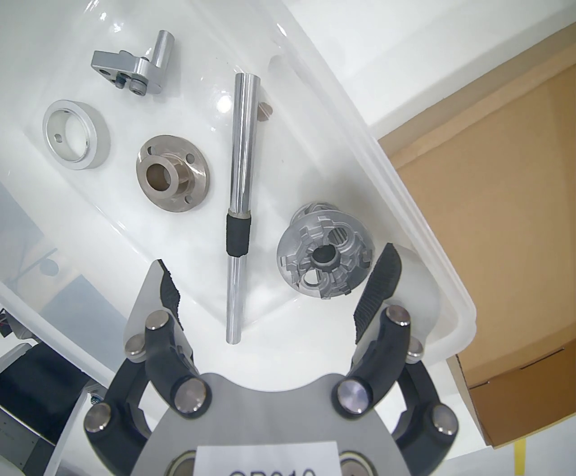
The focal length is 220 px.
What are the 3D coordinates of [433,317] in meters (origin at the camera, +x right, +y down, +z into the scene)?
(0.059, 0.032, 0.082)

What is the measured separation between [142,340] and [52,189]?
21.3 centimetres

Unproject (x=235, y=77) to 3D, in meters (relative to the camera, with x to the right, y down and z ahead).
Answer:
(-0.034, -0.113, 0.150)

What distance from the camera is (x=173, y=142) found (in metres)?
0.16

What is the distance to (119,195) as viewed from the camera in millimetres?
188

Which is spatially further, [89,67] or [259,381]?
[259,381]

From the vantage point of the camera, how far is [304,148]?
166mm

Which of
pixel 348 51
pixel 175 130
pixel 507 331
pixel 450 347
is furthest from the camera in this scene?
pixel 507 331

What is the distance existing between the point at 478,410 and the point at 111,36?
0.49m

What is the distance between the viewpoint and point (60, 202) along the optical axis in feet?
0.63

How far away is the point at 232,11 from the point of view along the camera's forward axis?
133 mm

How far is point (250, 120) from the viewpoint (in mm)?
156

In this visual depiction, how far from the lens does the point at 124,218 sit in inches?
7.71

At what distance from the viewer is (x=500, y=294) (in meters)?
0.20

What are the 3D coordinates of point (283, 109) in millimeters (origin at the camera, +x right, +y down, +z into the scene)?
(1, -92, 156)

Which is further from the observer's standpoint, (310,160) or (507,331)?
(507,331)

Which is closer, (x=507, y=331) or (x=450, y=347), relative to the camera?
(x=450, y=347)

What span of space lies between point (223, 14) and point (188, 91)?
0.182ft

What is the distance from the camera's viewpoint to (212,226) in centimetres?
19.6

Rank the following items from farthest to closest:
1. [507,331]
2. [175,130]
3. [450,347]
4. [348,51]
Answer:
1. [507,331]
2. [175,130]
3. [348,51]
4. [450,347]

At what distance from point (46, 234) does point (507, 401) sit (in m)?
0.52

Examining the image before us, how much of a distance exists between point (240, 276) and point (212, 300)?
0.05 metres

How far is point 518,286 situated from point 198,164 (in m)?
0.31
